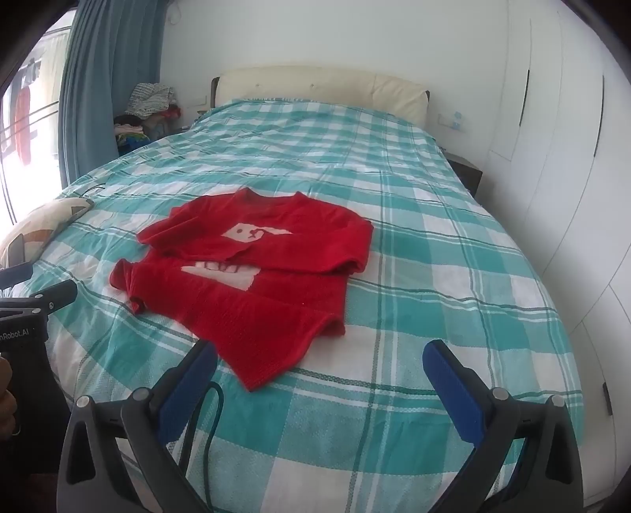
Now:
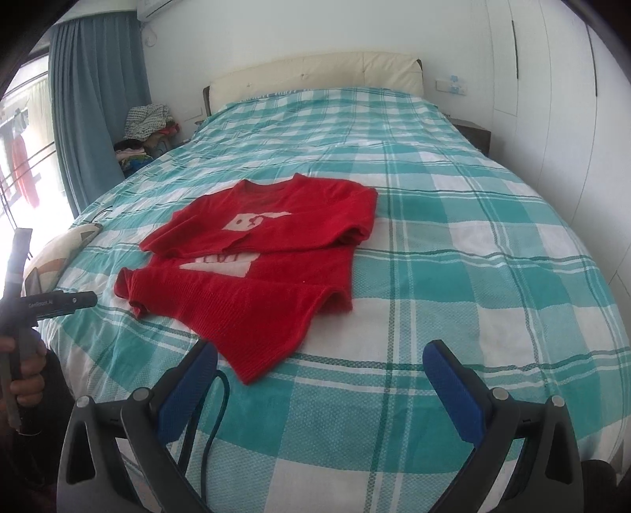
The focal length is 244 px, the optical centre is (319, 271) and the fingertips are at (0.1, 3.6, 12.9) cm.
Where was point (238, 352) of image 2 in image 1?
[242, 362]
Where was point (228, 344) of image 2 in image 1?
[233, 353]
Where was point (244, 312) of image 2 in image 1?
[249, 326]
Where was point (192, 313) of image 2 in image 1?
[195, 319]
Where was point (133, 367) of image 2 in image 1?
[132, 364]
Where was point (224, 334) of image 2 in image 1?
[229, 343]
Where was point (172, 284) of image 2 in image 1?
[175, 286]
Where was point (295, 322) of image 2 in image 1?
[296, 341]
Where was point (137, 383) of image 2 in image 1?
[136, 381]
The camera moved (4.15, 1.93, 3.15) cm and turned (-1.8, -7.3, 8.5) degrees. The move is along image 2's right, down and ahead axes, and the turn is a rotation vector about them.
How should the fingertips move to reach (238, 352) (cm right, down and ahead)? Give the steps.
Match in image 1: (242, 362)
Lens distortion: small
With the camera's turn undone = (242, 362) rotated by (1.8, 7.3, -8.5) degrees = (289, 359)
Disparity in x = 289 - 238 = 51 px
Pixels from centre = 289 - 319 = -30 px
Depth = (focal length * move right - pixels from centre * move ahead) / disparity = (244 * 4.15 - (-30) * 3.15) / 51 = (1012.6 - (-94.5)) / 51 = 1107.1 / 51 = 21.7 cm
Right of the camera ~ -7.8 cm
Down from the camera ~ 7.7 cm
From the fingertips = (right, down, depth) - fingertips = (-7.8, 7.7, 21.7) - (0.1, 3.6, 12.9) = (-7.9, 4.1, 8.8) cm
Between the fingers? no
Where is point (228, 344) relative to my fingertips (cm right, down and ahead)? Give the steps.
Match in image 1: (233, 353)
Lens distortion: small
With the camera's turn undone = (233, 353) rotated by (1.8, 7.3, -8.5) degrees = (279, 351)
Disparity in x = 279 - 228 = 51 px
Pixels from centre = 279 - 319 = -40 px
Depth = (focal length * move right - pixels from centre * move ahead) / disparity = (244 * 4.15 - (-40) * 3.15) / 51 = (1012.6 - (-126)) / 51 = 1138.6 / 51 = 22.3 cm
Right of the camera ~ -9.0 cm
Down from the camera ~ 7.3 cm
From the fingertips = (right, down, depth) - fingertips = (-9.0, 7.3, 22.3) - (0.1, 3.6, 12.9) = (-9.1, 3.7, 9.4) cm
Between the fingers? no
